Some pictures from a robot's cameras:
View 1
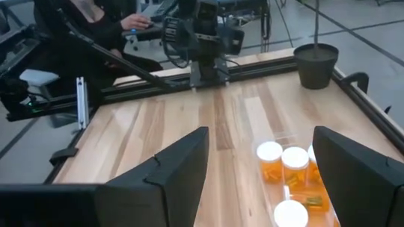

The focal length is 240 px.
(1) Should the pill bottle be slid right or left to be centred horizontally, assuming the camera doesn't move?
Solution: left
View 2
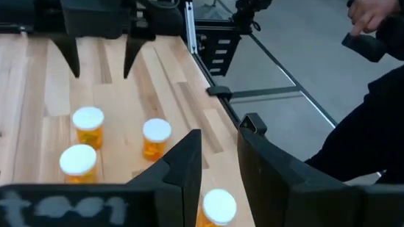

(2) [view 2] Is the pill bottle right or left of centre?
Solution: left
